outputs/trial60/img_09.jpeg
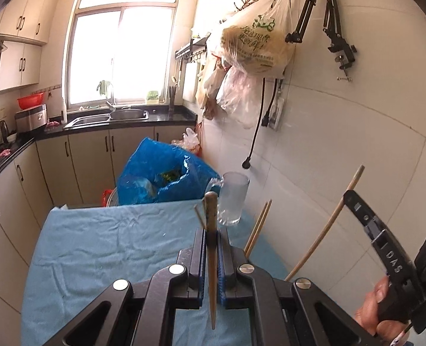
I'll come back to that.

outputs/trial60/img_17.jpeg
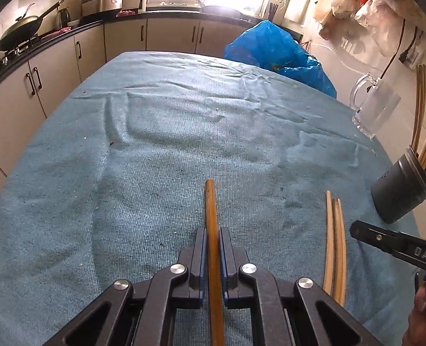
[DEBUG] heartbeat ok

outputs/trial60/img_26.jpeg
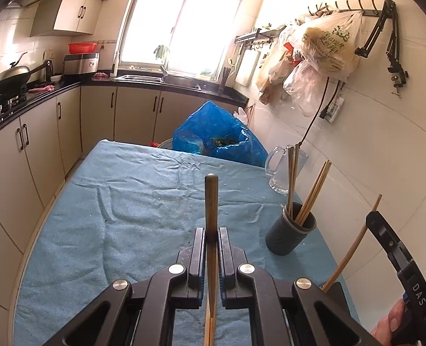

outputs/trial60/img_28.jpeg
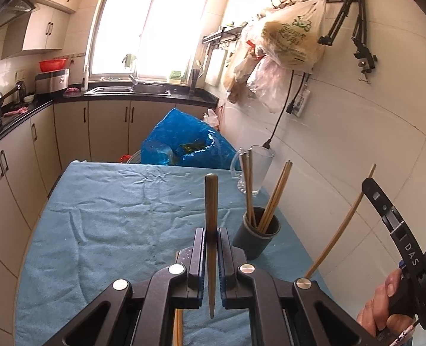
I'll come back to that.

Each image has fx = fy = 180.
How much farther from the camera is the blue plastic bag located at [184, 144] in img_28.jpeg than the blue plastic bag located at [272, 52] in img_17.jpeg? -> 13.3 in
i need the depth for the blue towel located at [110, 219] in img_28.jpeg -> About 14.6 in
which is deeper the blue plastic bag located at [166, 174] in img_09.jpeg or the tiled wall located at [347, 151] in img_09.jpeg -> The blue plastic bag
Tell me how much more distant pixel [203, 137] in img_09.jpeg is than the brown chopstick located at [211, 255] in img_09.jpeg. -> About 47.1 in
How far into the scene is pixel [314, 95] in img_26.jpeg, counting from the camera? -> About 25.7 in
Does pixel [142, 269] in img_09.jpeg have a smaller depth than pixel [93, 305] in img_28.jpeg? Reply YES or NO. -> NO
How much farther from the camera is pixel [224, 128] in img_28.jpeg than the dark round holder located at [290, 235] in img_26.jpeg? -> 38.8 in
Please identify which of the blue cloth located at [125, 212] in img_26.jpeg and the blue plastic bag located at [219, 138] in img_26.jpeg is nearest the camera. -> The blue cloth
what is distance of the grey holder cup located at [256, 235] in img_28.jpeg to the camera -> About 13.1 in
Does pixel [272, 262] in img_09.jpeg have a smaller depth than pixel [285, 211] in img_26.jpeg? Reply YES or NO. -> NO
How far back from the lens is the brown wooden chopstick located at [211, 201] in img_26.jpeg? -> About 4.2 in
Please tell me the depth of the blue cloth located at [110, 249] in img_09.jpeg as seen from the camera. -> About 15.5 in
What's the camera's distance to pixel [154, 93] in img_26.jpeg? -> About 51.0 in
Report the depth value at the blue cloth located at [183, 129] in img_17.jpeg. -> About 7.5 in
